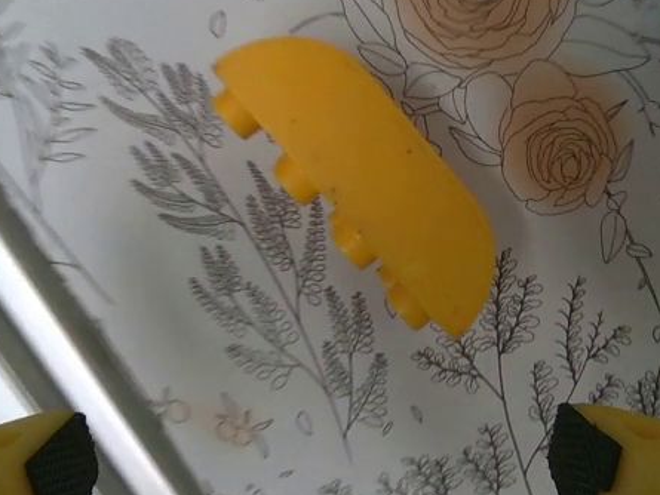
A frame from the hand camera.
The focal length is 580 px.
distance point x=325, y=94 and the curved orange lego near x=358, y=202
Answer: 1.9 cm
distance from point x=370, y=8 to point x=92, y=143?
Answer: 6.6 cm
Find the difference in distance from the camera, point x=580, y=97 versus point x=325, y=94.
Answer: 3.2 cm
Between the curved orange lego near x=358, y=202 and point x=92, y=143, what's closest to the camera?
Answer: the curved orange lego near x=358, y=202
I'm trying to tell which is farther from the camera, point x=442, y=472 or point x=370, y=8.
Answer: point x=442, y=472
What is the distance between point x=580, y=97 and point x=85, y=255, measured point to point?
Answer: 11.6 cm
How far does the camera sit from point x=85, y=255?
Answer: 13.0 cm
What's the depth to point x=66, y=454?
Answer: 8.5 cm
